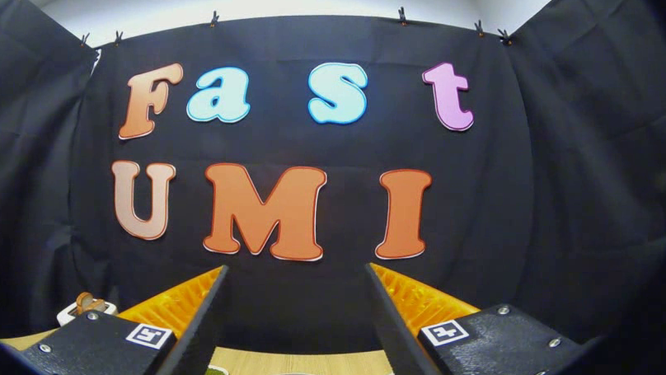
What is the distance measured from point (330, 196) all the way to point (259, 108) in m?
0.388

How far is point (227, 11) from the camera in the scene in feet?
3.138

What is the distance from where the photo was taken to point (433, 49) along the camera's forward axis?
0.860 metres

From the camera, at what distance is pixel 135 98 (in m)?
0.779

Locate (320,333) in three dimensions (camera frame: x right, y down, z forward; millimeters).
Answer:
(-23, 550, 761)

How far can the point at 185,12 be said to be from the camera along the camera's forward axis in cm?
93.9

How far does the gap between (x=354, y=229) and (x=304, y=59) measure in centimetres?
65.8

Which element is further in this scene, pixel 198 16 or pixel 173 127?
pixel 198 16

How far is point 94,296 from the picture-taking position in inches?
29.23

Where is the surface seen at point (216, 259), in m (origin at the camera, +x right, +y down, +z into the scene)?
(-0.356, 0.269, 0.768)

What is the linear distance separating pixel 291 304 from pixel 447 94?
0.948 metres

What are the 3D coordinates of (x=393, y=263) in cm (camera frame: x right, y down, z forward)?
(18.9, 26.8, 78.7)

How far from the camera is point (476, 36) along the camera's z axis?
0.882 m

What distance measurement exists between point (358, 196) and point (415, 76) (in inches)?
20.32

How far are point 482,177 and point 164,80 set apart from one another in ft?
3.992

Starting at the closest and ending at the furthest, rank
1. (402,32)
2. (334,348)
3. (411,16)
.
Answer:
1. (334,348)
2. (402,32)
3. (411,16)

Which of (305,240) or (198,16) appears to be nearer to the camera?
(305,240)

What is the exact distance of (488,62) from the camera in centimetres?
86.6

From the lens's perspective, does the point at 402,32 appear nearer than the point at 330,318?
No

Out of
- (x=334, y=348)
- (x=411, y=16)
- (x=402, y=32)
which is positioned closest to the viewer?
(x=334, y=348)

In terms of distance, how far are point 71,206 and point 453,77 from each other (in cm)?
162.5

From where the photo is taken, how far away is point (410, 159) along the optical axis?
2.660 feet

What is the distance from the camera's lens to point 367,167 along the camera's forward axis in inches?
31.56
